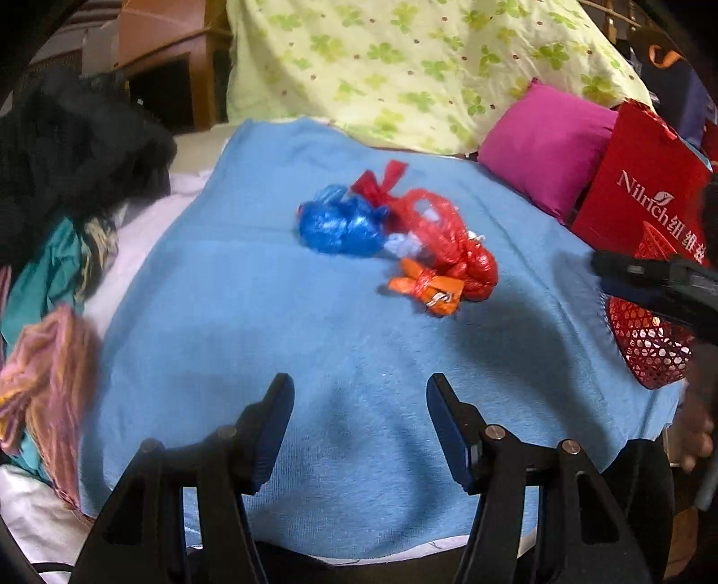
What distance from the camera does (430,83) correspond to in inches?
28.25

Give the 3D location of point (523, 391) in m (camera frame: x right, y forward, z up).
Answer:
(0.147, 0.206, -0.074)

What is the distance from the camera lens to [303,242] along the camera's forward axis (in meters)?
0.325

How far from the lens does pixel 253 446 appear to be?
69 mm

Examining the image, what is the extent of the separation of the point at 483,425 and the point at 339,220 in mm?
254

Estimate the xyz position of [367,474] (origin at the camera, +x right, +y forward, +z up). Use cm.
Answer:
(0.6, 16.8, -11.6)

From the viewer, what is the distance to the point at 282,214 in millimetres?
372

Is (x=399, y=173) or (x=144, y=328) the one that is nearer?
(x=144, y=328)

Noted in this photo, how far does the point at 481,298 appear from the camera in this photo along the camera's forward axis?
265 millimetres

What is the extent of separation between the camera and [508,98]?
0.600 meters

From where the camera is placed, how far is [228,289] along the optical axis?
0.265m

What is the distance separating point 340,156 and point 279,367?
51.4 centimetres

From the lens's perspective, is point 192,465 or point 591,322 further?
point 591,322

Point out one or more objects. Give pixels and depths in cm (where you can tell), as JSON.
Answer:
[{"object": "soft blue blanket", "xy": [251, 324], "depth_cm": 23.9}, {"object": "crumpled plastic bags", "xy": [404, 238], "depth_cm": 29.2}, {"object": "clover-print quilt", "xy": [404, 59]}, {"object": "pink pillow", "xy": [548, 144], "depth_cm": 41.9}]

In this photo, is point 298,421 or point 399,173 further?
point 399,173

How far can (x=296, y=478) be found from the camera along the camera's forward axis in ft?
0.535

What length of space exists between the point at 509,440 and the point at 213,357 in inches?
8.88

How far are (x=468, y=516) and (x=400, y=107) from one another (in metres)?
1.015
